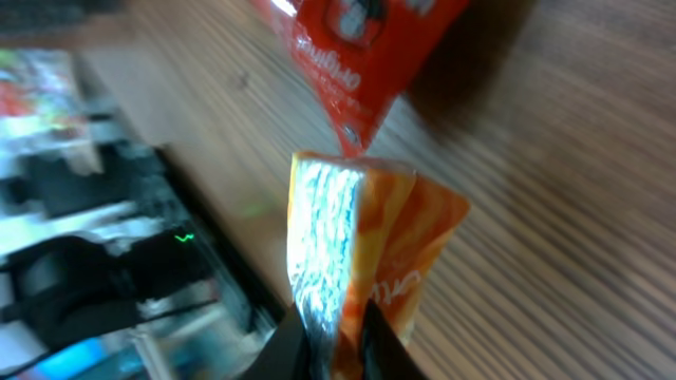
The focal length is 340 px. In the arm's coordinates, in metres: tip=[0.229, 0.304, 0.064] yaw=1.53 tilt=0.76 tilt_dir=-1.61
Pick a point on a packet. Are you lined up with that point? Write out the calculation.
Packet: pixel (374, 216)
Where the gripper would land, going straight down: (462, 215)
Offset right in the image: about 0.013 m (measured parallel to the ground, though from here the point appears left of the landing spot)
Offset up in the image: about 0.037 m
Image right, in the arm's axes = (cos(yaw), sin(yaw)) = (cos(1.53), sin(1.53)) = (0.041, 0.999)
Image up, in the arm's axes = (-sin(yaw), cos(yaw)) = (-0.999, 0.041)
Move = offset right * image right + offset up * image up = 0.013 * (0.041, 0.999) + 0.037 * (-0.999, 0.041) = (-0.036, 0.015) m
Target = tip + move = (0.229, 0.304) + (-0.036, 0.015) = (0.193, 0.319) m
Length of the move = sqrt((-0.036)^2 + 0.015^2) = 0.039 m
Lined up (within 0.02 m)? 0.039 >= 0.02, so no
